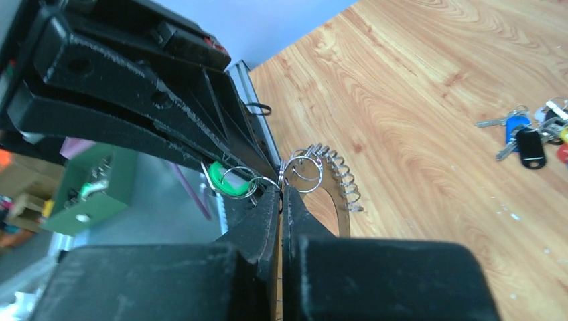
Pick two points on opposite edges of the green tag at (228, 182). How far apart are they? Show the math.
Real size ≈ 2.3 cm
Edge pixels: (208, 169), (245, 193)
Size in the image = √((245 − 208)² + (193 − 169)²) = 44 px
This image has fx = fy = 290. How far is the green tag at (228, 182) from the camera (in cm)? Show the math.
Distance from the camera = focal length × real size ÷ size in the image = 290 × 2.3 ÷ 44 = 15.2 cm
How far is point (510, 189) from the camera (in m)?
0.308
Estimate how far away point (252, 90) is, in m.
0.625
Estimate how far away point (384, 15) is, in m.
0.554
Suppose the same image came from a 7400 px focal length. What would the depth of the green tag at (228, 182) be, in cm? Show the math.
Distance from the camera = focal length × real size ÷ size in the image = 7400 × 2.3 ÷ 44 = 386.8 cm
